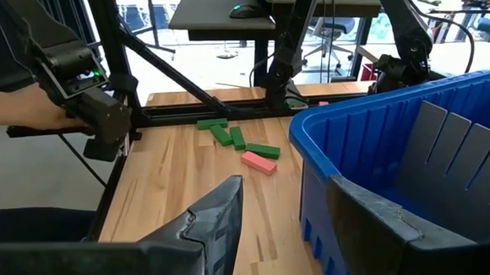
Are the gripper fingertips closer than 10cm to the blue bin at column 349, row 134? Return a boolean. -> False
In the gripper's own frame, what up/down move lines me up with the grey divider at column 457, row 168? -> It's 12cm down.
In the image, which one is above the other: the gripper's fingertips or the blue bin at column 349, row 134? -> The blue bin at column 349, row 134 appears above the gripper's fingertips in the image.
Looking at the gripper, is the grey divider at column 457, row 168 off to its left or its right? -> Right, that's it.
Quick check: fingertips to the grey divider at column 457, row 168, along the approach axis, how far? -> 26cm in the pointing direction.
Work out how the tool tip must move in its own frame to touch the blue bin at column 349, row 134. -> Move 11cm right, 7cm down and 27cm forward.
